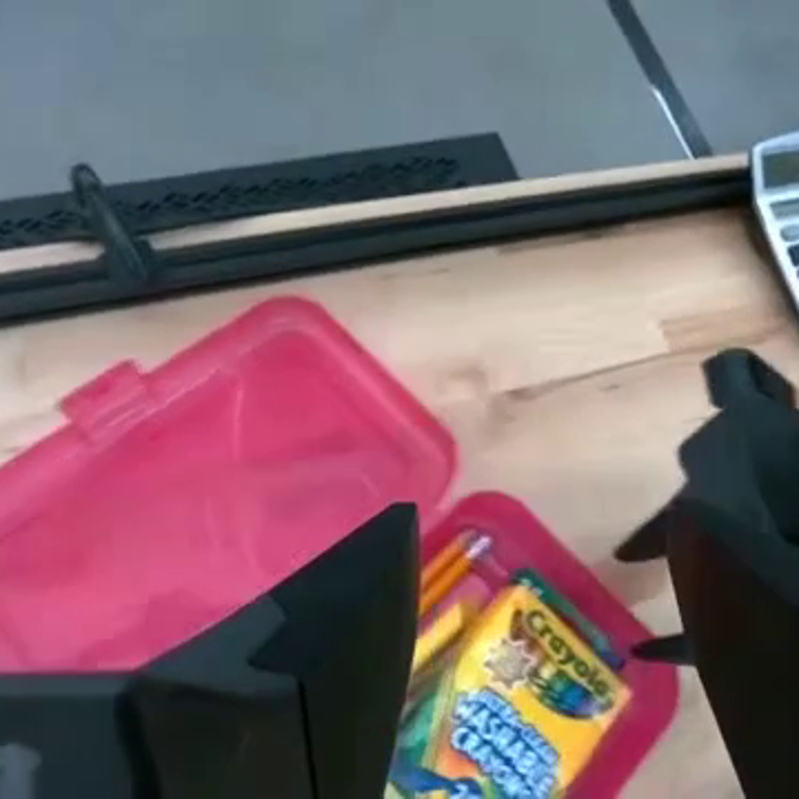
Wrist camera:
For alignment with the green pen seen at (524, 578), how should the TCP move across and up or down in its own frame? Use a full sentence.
To center the green pen seen at (524, 578) on the tool axis, the gripper moves 13 millimetres to the right and 144 millimetres down.
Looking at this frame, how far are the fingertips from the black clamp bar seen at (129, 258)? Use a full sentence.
The distance separating the black clamp bar seen at (129, 258) from the fingertips is 329 millimetres.
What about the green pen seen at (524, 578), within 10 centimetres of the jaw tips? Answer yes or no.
no
